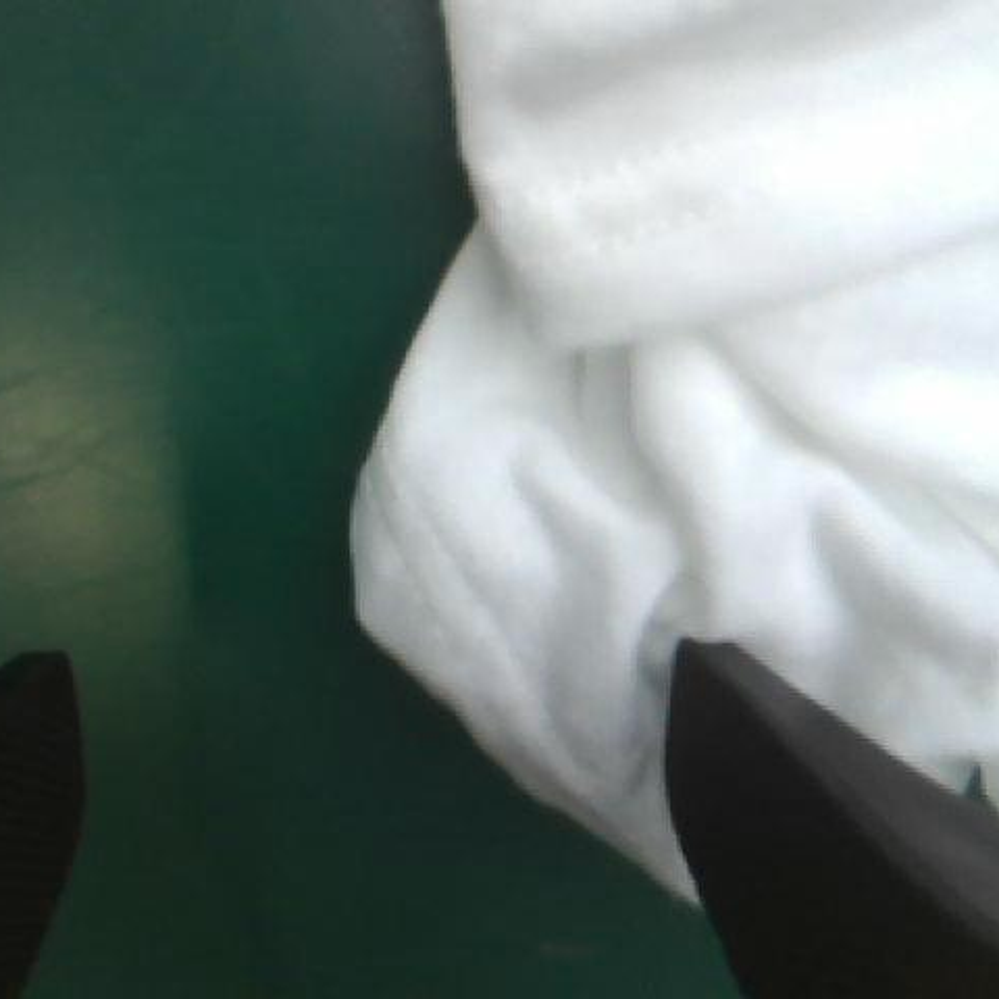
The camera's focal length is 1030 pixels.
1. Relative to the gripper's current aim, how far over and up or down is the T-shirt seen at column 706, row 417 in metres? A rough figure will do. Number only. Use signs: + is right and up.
+0.04, +0.03
